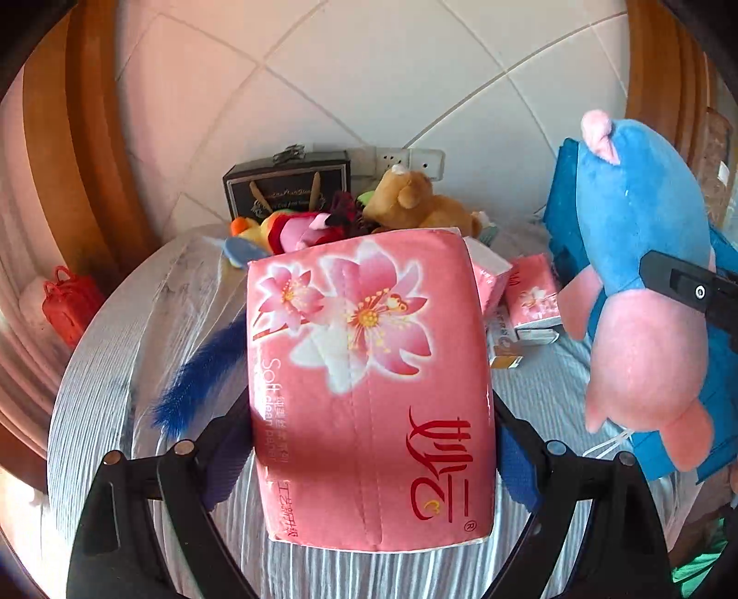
Tell me if the surface at (142,435) is farther away than the surface at (248,431).
Answer: yes
What is the distance between the surface at (142,435) and the surface at (403,341), measured point to point?
Answer: They're about 40.8 centimeters apart.
Where along the depth axis is the surface at (286,338), counting from the camera?
Answer: It's about 9.0 centimeters away.
Along the viewing direction, how far away is the surface at (539,222)?
Answer: Close to 70.5 centimeters.
From this vantage point, how far off is the surface at (403,341)?
Answer: Roughly 8.5 centimeters from the viewpoint.
Between the surface at (504,425) and the surface at (539,222), what's the distance?
Answer: Roughly 83.9 centimeters in a straight line.
Tell me the distance from the camera to the surface at (550,177).
Answer: Its depth is about 64.1 centimeters.
